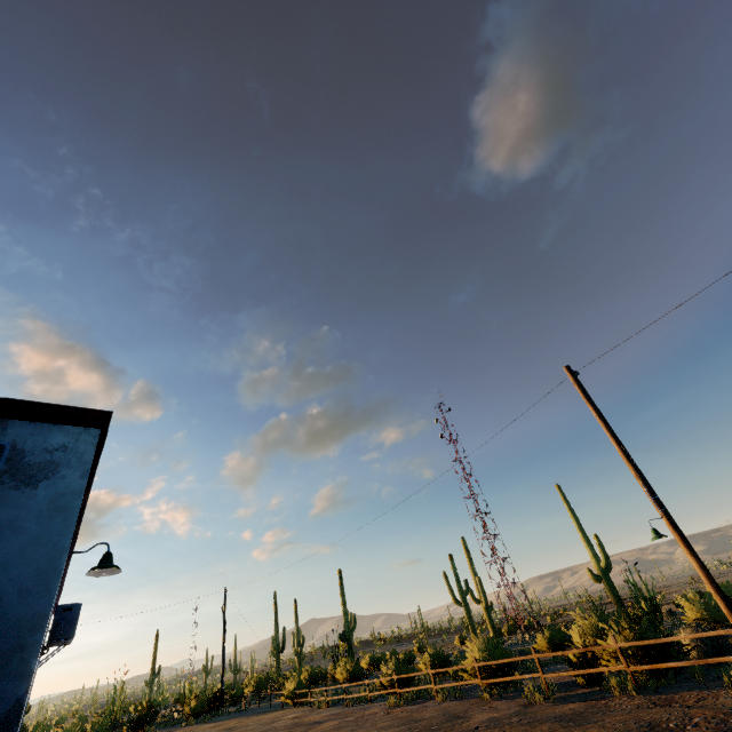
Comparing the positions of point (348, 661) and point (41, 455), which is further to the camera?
point (348, 661)

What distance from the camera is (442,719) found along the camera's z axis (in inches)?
381

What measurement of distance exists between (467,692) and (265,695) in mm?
29604

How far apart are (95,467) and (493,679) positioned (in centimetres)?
1297

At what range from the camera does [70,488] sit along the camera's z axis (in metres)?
4.61

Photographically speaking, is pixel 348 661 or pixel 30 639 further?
pixel 348 661

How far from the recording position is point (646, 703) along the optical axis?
7.14m

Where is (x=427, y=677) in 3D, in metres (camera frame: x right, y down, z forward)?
(3.86, 19.67, 23.09)

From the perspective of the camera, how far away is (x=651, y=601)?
2561 cm

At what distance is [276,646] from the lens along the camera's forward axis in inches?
1543

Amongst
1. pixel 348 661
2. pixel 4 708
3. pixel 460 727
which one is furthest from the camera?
pixel 348 661

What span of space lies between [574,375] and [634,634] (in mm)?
6653

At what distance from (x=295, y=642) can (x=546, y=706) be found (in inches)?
2012

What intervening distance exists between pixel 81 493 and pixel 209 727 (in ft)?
91.2

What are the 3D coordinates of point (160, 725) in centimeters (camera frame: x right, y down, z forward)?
(-1556, 2726, 2773)

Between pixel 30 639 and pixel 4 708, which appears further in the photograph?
pixel 30 639

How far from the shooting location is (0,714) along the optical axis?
3.34 m

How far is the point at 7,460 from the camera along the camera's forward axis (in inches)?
175

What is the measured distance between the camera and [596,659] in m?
10.7

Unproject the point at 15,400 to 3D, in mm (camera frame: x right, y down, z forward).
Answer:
(-4568, 455, 4770)

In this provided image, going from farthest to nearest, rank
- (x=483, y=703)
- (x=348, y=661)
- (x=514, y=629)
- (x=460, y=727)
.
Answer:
(x=514, y=629)
(x=348, y=661)
(x=483, y=703)
(x=460, y=727)

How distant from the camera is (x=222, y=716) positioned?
89.0 feet

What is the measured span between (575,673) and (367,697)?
1347 cm
